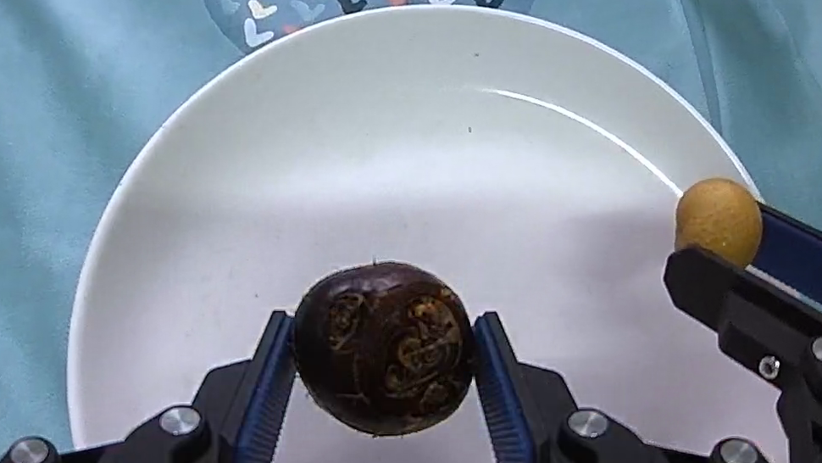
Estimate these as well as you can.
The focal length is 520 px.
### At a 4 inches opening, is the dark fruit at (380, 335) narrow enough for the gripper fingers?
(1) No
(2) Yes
2

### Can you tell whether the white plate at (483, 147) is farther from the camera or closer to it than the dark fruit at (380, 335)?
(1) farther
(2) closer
1

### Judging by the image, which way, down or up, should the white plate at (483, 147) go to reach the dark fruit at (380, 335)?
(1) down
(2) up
1

